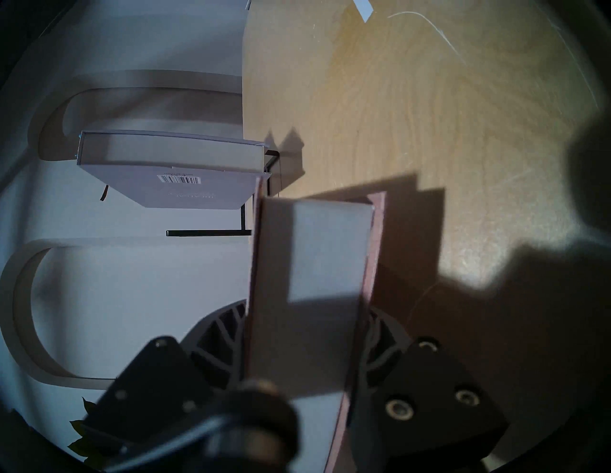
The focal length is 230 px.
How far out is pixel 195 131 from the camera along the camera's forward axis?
1.657 metres

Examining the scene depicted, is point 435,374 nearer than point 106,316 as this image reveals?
Yes

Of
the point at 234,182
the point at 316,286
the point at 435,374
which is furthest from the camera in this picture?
the point at 234,182

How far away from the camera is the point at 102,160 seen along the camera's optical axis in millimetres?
164

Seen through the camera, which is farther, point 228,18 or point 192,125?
point 228,18

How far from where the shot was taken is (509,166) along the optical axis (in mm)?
66

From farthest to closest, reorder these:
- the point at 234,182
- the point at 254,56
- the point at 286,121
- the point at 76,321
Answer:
the point at 76,321, the point at 254,56, the point at 286,121, the point at 234,182

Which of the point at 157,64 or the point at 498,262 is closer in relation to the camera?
the point at 498,262

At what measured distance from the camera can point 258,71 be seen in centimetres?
44.2

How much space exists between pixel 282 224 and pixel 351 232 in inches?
1.04

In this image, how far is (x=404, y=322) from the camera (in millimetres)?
113

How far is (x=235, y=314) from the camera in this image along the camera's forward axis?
0.323 ft

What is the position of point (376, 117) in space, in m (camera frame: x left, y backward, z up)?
(-0.045, -0.130, 0.069)

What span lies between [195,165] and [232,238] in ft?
4.213

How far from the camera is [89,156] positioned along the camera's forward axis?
15.8cm

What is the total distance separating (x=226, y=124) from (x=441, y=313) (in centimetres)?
199.6

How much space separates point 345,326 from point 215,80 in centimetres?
214.0

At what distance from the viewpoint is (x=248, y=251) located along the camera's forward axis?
1539 mm

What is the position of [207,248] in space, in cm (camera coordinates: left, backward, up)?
(58.9, -146.0, -8.4)

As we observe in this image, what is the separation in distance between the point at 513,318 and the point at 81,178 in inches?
69.19

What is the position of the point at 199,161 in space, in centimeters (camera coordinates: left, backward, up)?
(8.7, -19.7, 6.4)

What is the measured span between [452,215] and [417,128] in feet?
0.146

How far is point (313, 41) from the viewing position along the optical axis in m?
0.203
